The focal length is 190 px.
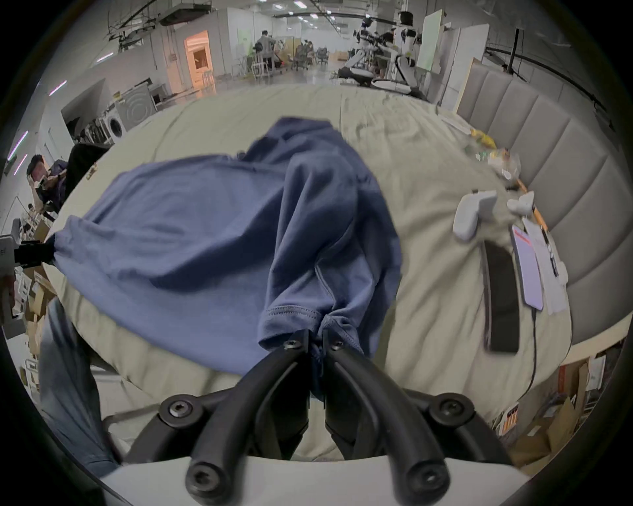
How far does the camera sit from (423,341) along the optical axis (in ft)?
0.482

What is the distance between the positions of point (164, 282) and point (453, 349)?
317 mm

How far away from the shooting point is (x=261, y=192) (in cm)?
22.5

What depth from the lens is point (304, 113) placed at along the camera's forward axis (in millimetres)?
400

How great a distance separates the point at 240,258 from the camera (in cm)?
18.2

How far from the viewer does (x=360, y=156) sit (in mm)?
291

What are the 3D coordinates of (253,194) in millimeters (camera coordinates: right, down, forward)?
(-81, -76, 224)

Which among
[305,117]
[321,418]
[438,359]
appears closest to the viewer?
[321,418]

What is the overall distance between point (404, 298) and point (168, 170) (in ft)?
1.420

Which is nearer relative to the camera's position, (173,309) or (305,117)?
(173,309)

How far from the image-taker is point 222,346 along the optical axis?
14.0 cm

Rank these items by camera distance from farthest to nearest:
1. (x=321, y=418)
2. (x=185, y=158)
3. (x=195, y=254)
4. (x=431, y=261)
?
(x=185, y=158), (x=431, y=261), (x=195, y=254), (x=321, y=418)

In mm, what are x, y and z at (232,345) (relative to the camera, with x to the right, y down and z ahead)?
(-74, 81, 141)

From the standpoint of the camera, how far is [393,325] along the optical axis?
0.156 m

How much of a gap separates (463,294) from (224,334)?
257mm

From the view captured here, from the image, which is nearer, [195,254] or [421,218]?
[195,254]

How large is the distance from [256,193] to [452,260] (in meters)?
0.261

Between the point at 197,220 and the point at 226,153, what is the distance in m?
0.171

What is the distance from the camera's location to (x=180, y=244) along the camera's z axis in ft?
0.610

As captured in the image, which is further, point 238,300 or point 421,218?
point 421,218

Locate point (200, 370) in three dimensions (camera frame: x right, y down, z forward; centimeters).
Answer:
(-10.8, 10.9, 13.1)

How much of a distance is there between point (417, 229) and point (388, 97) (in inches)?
29.40

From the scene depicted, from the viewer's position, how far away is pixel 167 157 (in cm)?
30.7
